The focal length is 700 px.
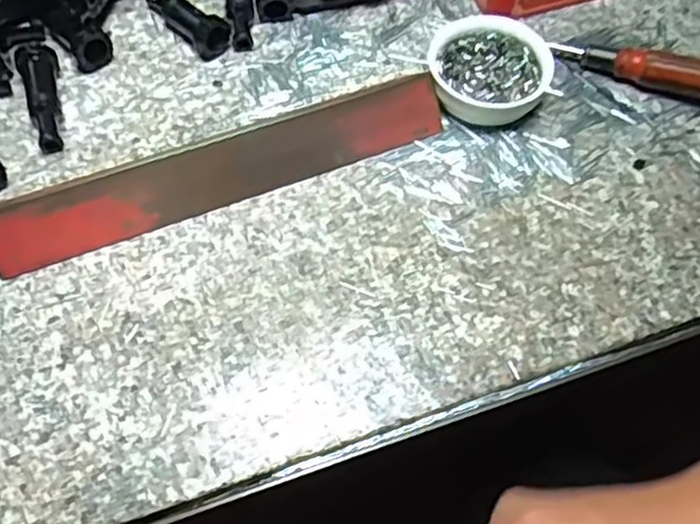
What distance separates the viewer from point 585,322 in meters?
0.367

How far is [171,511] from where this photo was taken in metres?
0.314

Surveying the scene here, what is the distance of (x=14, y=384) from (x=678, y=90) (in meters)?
0.417

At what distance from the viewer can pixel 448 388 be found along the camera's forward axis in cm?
34.5

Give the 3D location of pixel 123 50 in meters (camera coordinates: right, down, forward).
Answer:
(-0.145, -0.135, 0.460)

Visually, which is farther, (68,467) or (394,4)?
(394,4)

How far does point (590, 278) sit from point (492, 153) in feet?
0.317

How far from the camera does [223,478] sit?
0.317m

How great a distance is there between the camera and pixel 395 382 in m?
0.345

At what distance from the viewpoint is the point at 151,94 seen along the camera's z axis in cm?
44.3

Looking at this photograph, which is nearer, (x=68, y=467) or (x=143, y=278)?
(x=68, y=467)

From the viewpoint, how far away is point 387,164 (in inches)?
16.48

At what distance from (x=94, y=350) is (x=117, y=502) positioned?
3.09 inches

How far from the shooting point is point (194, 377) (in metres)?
0.343

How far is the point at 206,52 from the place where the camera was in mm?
452

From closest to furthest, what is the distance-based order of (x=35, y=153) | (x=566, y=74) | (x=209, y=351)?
(x=209, y=351) < (x=35, y=153) < (x=566, y=74)

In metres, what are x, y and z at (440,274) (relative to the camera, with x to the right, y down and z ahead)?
(0.049, 0.007, 0.380)

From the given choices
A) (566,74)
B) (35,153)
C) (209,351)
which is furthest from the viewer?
(566,74)

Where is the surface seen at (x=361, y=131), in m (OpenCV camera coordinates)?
(0.007, -0.076, 0.420)

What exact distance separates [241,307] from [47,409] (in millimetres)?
106

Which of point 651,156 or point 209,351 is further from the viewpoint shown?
point 651,156

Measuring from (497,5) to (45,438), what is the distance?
37.8cm

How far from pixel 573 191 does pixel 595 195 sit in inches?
0.50
